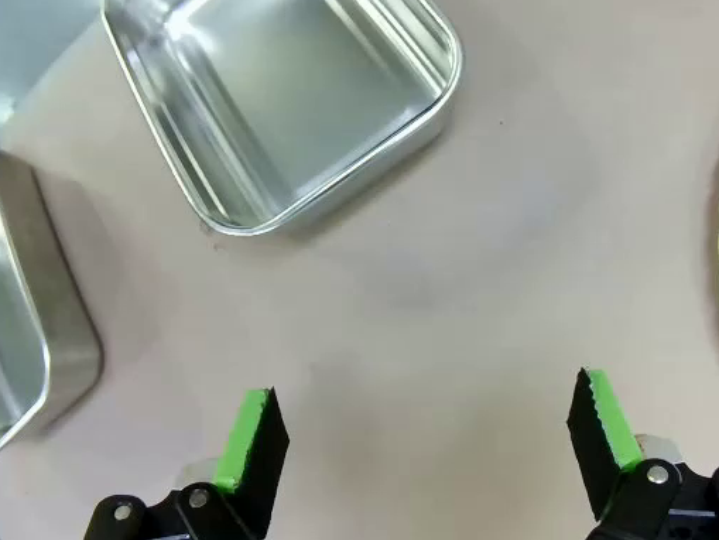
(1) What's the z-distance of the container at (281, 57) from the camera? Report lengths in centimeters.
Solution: 26.1
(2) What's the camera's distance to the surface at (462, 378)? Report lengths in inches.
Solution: 9.1
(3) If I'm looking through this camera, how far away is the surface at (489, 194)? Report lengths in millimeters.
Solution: 233
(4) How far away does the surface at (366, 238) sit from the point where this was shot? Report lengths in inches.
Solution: 9.7
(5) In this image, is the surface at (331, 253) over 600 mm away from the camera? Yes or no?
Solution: No.
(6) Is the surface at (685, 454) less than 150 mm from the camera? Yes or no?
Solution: No.
